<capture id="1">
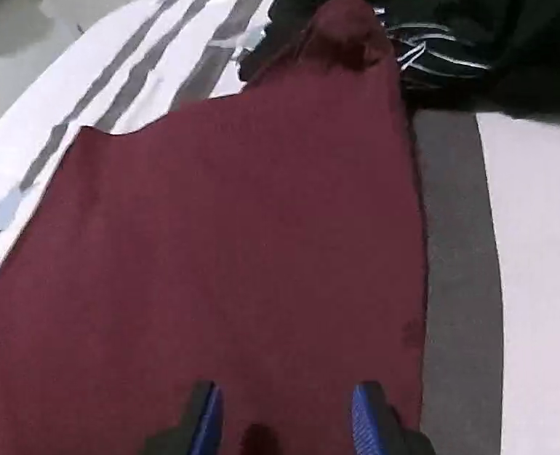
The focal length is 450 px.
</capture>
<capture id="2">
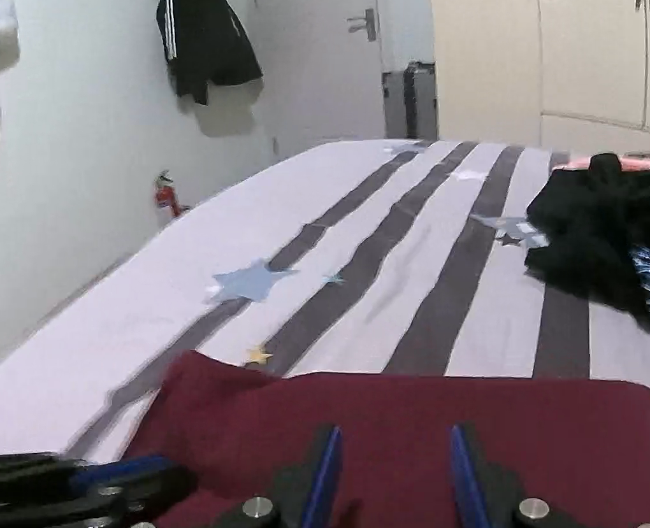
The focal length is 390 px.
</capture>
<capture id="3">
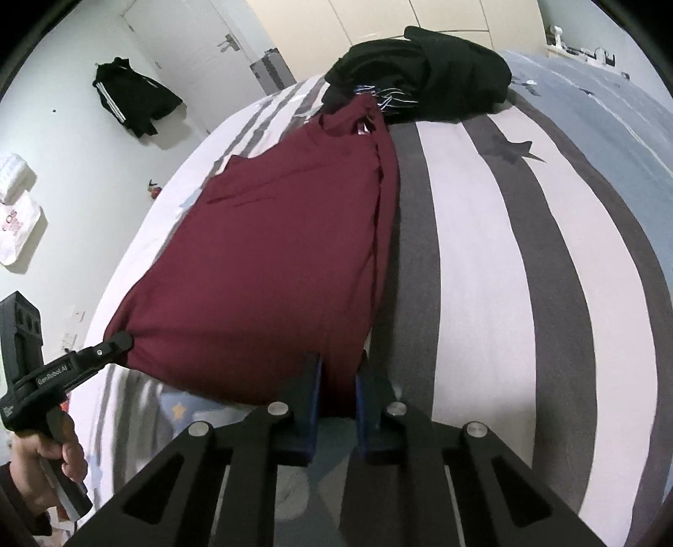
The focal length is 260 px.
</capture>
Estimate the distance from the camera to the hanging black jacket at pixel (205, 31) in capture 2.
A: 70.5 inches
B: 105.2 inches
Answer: A: 70.5 inches
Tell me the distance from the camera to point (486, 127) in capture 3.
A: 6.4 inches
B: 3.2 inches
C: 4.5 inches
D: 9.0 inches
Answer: D: 9.0 inches
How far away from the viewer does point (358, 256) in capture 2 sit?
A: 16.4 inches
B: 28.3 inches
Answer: A: 16.4 inches
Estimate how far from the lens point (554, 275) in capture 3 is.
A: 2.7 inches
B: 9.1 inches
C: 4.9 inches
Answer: C: 4.9 inches
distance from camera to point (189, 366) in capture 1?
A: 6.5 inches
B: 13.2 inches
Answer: A: 6.5 inches
